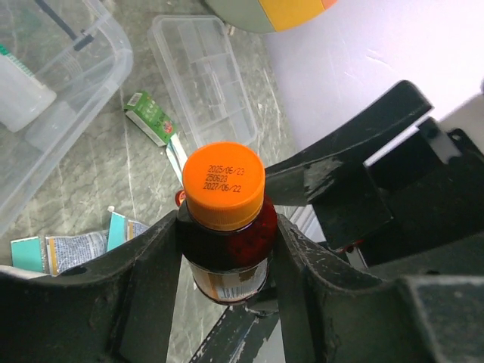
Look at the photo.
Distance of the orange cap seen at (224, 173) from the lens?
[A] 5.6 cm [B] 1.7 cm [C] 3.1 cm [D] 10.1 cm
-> [D] 10.1 cm
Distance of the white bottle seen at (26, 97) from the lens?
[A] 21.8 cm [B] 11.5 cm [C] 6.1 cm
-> [A] 21.8 cm
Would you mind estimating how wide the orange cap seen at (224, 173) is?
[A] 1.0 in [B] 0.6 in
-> [A] 1.0 in
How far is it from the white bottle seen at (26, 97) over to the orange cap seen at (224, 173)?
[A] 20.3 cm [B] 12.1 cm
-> [A] 20.3 cm
